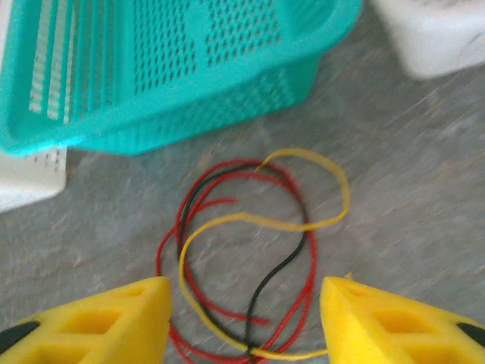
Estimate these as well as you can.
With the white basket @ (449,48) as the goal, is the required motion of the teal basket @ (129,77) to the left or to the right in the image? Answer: Right.
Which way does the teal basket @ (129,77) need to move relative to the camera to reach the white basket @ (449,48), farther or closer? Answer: Closer.
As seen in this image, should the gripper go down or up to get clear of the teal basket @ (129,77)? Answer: Down.
